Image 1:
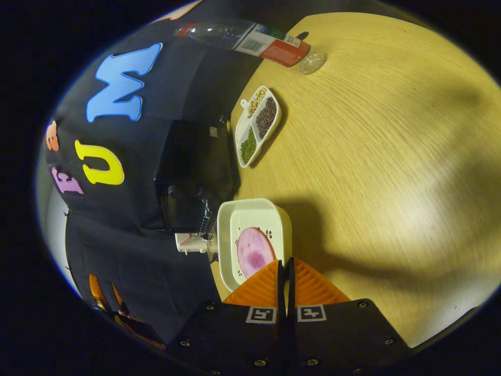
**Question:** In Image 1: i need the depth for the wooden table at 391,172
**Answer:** 91 mm

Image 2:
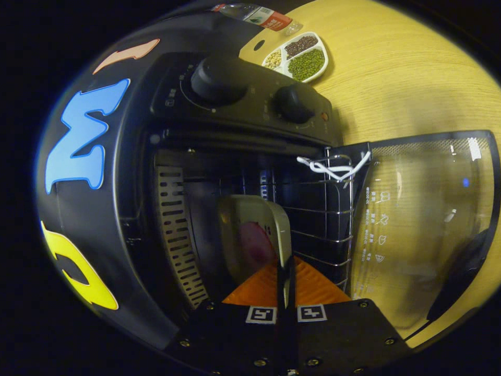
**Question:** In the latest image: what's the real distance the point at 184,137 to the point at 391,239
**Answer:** 188 mm

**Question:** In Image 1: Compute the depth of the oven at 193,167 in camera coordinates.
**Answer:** 347 mm

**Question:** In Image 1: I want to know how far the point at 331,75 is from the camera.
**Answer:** 143 mm

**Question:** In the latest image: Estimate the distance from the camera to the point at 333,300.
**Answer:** 65 mm

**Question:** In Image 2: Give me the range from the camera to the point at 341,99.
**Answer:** 148 mm

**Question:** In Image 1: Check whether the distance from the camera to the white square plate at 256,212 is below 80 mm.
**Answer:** no

